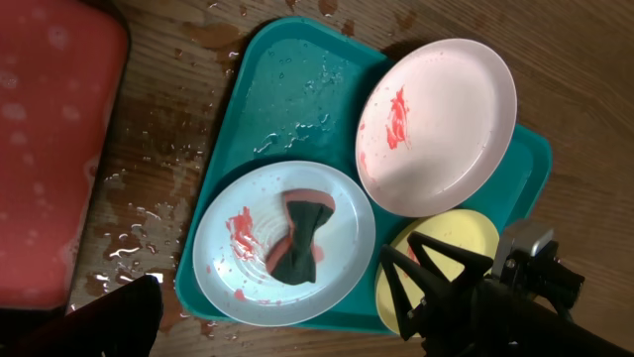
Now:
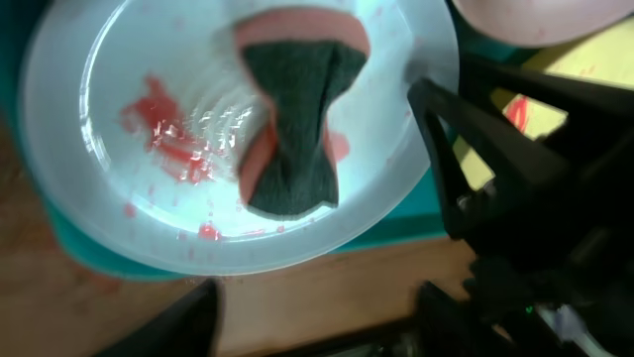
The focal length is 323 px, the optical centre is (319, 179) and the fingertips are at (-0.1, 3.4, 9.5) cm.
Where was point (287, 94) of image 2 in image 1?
[301, 221]
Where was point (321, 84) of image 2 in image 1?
[314, 219]
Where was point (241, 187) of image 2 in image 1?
[267, 266]
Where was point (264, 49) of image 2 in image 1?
[295, 203]
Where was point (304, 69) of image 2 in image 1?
[309, 212]
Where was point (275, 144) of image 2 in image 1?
[291, 243]
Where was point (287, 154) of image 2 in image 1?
[296, 247]
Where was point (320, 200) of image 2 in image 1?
[306, 280]
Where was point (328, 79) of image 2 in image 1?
[317, 217]
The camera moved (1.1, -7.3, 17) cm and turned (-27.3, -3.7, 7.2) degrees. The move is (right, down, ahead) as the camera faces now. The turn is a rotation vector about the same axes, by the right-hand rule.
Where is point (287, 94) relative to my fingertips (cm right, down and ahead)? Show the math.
Match in image 1: (301, 221)
Lens distortion: small
With the camera's turn undone = (301, 221) rotated by (27.3, 3.7, -7.2) degrees = (317, 63)
Parallax in y = 63 - 94 = -31 px
Pixels from centre = 63 - 179 = -116 px
Depth = (focal length * move down - pixels from centre * move ahead) / parallax = (323 * (-7.3) - (-116) * 17) / (-31) = (-2357.9 - (-1972)) / (-31) = -385.9 / (-31) = 12.4 cm
Right of the camera = (x - centre x) * depth / focal length = (287 - 319) * 12.4 / 323 = -1.2 cm
Down from the camera = (y - centre y) * depth / focal length = (94 - 179) * 12.4 / 323 = -3.3 cm
From the fingertips = (right, down, depth) - fingertips = (-1.2, -3.3, 12.4) - (-0.1, 3.4, 9.5) = (-1.1, -6.7, 2.9) cm
Between the fingers? no
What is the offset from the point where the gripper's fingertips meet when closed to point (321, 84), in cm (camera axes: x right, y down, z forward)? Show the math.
Match in image 1: (314, 219)
Lens distortion: small
With the camera's turn undone = (314, 219) rotated by (27.3, 3.7, -7.2) degrees = (331, 59)
Parallax in y = 59 - 84 = -25 px
Pixels from centre = 59 - 179 = -120 px
Depth = (focal length * move down - pixels from centre * move ahead) / parallax = (323 * (-7.3) - (-120) * 17) / (-25) = (-2357.9 - (-2040)) / (-25) = -317.9 / (-25) = 12.7 cm
Right of the camera = (x - centre x) * depth / focal length = (321 - 319) * 12.7 / 323 = 0.1 cm
Down from the camera = (y - centre y) * depth / focal length = (84 - 179) * 12.7 / 323 = -3.7 cm
From the fingertips = (right, down, depth) - fingertips = (0.1, -3.7, 12.7) - (-0.1, 3.4, 9.5) = (0.2, -7.1, 3.2) cm
Between the fingers? no
